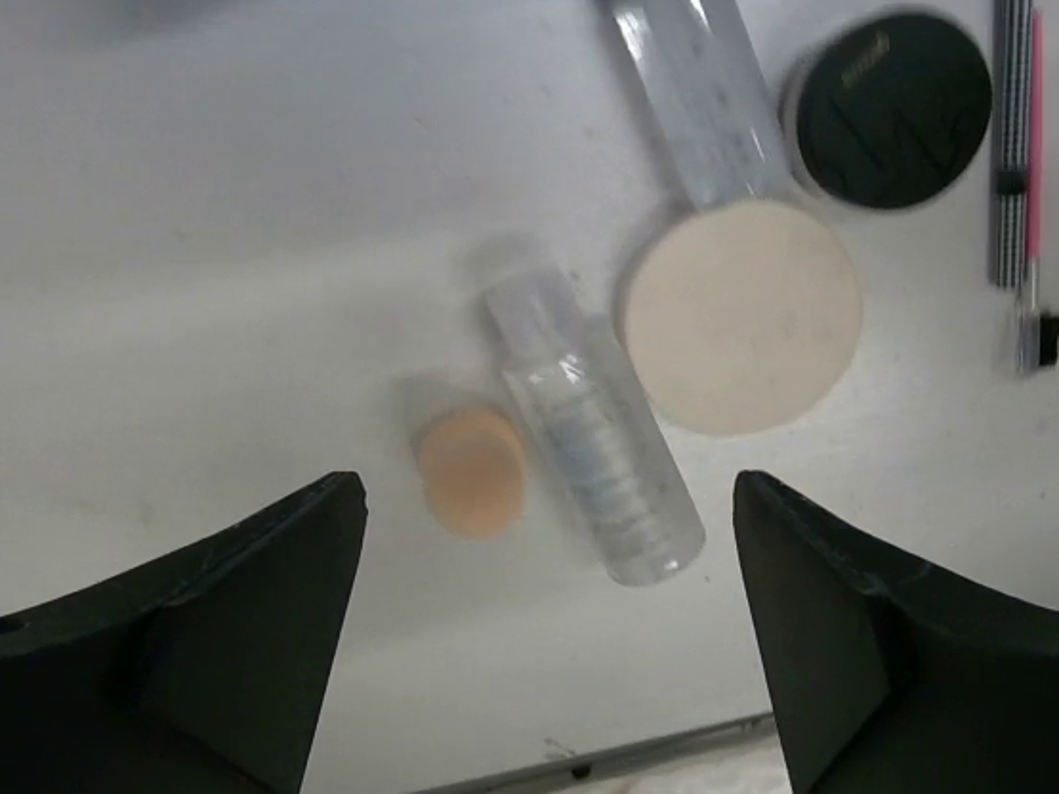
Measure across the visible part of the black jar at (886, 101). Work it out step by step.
Actual size ≈ 6.0 cm
Opposite edges: (886, 12), (886, 208)
Size in the image = 208 − 12 = 196 px
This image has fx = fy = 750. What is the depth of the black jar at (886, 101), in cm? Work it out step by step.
Distance from the camera = focal length × actual size ÷ size in the image = 750 × 6.0 ÷ 196 = 23.0 cm
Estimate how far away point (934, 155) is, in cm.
24.3
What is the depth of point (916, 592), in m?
0.082
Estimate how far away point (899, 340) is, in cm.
29.1
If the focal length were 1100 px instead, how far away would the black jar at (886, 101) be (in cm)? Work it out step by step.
Distance from the camera = focal length × actual size ÷ size in the image = 1100 × 6.0 ÷ 196 = 33.7 cm
